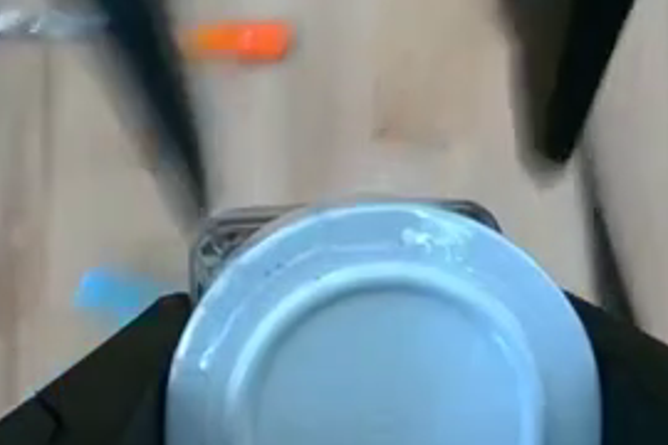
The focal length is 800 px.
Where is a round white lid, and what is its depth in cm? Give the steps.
Location: (384, 409)
Endpoints: (167, 411), (597, 411)
Size in pixels = 597 - 167 = 430 px
Physical size ~ 4.4 cm
Depth = focal length * physical size / size in pixels = 800 * 4.4 / 430 = 8.2 cm
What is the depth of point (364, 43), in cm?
34.0
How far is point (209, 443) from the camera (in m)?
0.080
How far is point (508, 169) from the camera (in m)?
0.338
